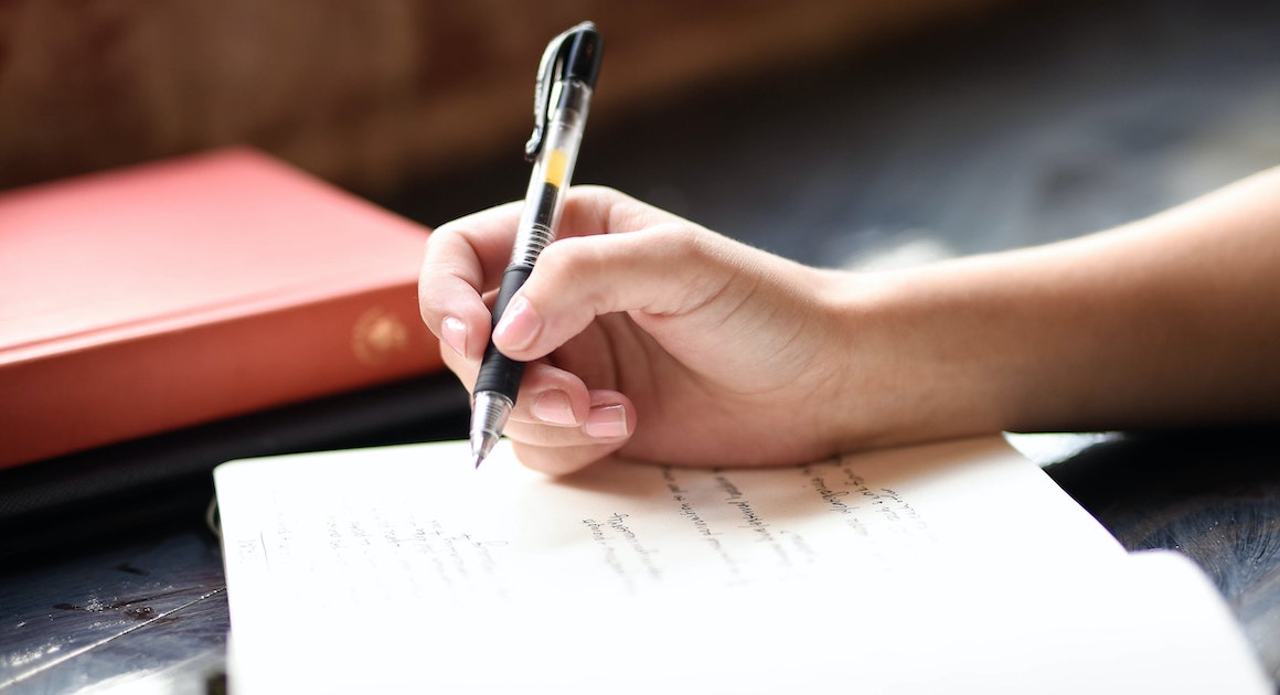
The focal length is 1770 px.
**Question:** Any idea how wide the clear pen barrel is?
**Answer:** 1.2 cm.

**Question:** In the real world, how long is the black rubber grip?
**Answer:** 3.6 cm.

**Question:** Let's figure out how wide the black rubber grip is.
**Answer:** 1.2 cm.

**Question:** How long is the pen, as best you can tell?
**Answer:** 13.8 cm.

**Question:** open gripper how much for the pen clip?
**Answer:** 0.5 cm.

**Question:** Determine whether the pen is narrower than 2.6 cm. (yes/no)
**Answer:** Yes.

